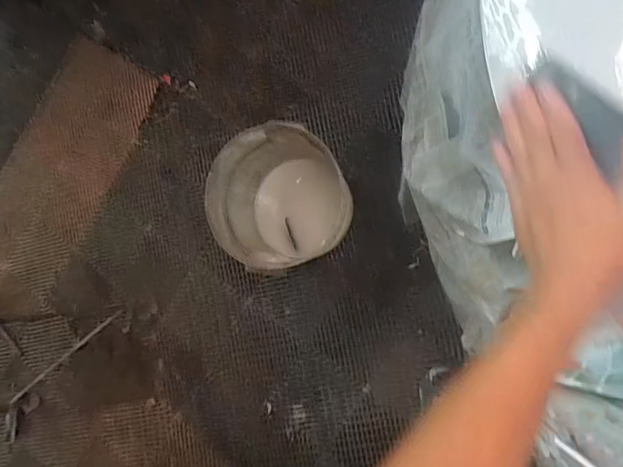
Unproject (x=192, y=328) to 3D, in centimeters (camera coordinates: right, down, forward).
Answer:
(-34.6, 27.5, 129.3)

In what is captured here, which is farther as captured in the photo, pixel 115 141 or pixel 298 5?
pixel 115 141

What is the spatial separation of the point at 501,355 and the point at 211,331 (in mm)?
1087

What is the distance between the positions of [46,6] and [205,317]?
0.988m

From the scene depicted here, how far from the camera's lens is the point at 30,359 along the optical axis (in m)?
1.268

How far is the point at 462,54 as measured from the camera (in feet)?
1.822

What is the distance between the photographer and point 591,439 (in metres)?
0.475

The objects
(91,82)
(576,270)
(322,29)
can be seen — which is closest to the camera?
(576,270)

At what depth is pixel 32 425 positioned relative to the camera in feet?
4.477

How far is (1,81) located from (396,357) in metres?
1.372

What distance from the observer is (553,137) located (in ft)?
1.156

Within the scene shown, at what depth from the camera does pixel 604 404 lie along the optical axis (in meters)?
0.482

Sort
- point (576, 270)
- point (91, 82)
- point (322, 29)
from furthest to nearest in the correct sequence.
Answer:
point (91, 82)
point (322, 29)
point (576, 270)

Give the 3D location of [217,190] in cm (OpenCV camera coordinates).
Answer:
(-21.0, -9.6, 99.5)

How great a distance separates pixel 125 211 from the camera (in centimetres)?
134.2

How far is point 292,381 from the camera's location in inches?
47.85

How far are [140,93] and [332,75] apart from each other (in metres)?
0.565

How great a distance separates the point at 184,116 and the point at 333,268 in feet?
1.986

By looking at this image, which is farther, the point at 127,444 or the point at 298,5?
the point at 127,444

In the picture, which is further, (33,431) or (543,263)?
(33,431)

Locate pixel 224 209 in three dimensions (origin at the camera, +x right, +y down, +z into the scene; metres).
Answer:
(-0.197, -0.054, 1.016)

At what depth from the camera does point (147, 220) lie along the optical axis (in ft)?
4.382

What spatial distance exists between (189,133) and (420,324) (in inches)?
32.33
